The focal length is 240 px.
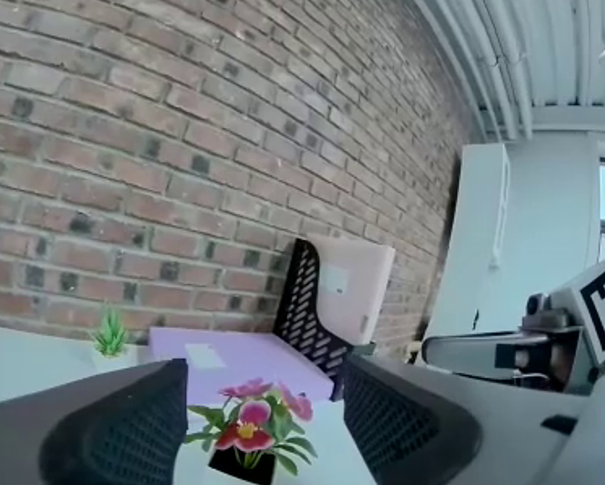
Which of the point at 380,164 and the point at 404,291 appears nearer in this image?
the point at 380,164

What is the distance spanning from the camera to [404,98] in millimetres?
974

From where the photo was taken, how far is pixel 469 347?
0.604 ft

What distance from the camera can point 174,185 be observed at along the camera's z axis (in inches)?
17.47

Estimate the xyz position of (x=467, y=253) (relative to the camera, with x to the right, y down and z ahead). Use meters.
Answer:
(0.926, 0.066, 1.271)

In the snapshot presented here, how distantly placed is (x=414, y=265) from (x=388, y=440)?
1292 millimetres

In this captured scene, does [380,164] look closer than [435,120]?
Yes

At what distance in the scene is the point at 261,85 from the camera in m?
0.532

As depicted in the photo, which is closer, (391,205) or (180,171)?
(180,171)

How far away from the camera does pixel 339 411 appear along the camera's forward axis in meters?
0.428

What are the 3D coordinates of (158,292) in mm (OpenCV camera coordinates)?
(-300, 109, 454)

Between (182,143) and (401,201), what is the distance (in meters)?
0.902

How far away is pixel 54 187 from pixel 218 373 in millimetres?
444

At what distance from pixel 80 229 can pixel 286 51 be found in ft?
2.153

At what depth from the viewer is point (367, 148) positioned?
83.2 cm

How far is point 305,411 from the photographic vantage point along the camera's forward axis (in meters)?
0.227

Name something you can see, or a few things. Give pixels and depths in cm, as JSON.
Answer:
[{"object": "flowers", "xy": [250, 420], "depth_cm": 19.2}]

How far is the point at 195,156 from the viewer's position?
463 mm
